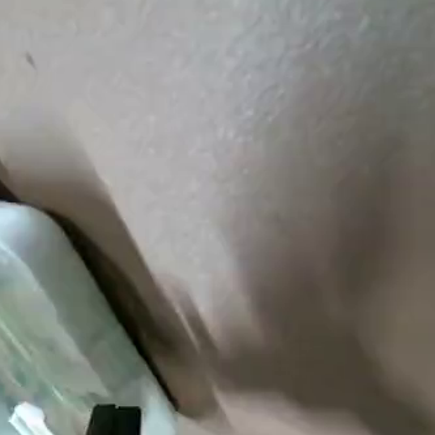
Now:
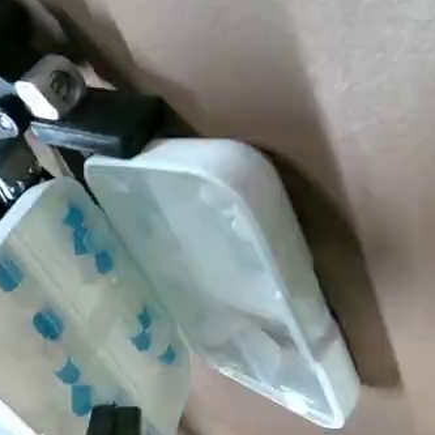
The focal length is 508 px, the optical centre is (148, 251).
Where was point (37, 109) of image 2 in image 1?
out of view
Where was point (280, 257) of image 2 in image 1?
[75, 306]
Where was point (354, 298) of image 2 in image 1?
[152, 340]
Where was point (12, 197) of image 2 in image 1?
out of view
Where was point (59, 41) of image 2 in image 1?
out of view
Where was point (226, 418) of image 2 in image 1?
out of view
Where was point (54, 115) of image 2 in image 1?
out of view
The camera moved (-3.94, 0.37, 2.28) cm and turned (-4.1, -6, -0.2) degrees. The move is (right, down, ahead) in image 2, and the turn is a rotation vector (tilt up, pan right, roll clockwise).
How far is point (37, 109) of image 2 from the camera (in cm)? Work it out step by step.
Same point in image 1: out of view, so can't triangulate
Depth ≈ 15.0 cm
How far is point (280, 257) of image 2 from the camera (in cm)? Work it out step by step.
Same point in image 1: (75, 306)
Lens distortion: small
Corrected for the turn = (75, 306) rotated by (4.1, 6, 0.2) degrees = (129, 269)
Shift in x = 129 − 280 = -151 px
Pixels from centre = 129 − 148 = -19 px
Depth = (focal length × move right − pixels from centre × move ahead) ÷ shift = (508 × (-3.94) − (-19) × 2.28) ÷ (-151) = (-2001.52 − (-43.32)) ÷ (-151) = -1958.2 ÷ (-151) = 13.0 cm
